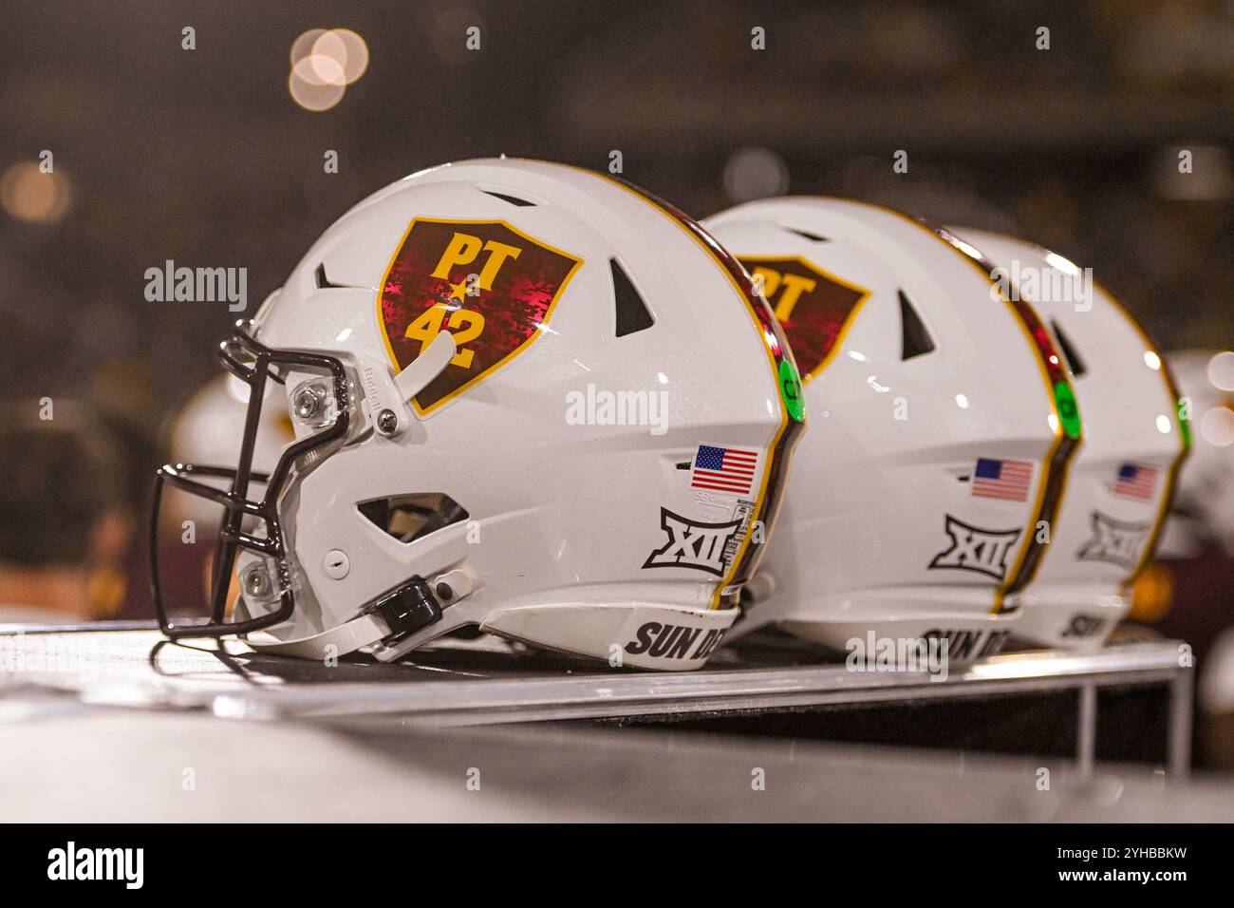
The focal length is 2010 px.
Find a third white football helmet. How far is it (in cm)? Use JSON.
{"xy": [1109, 447], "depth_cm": 126.0}
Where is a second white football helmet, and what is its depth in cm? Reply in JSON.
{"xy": [902, 427], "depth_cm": 113.2}
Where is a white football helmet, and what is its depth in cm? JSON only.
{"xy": [506, 426], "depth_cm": 99.6}
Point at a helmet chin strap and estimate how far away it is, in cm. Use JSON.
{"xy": [377, 625], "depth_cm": 100.6}
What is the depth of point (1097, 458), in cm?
125.7
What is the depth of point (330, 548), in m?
1.01
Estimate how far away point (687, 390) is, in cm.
100.4
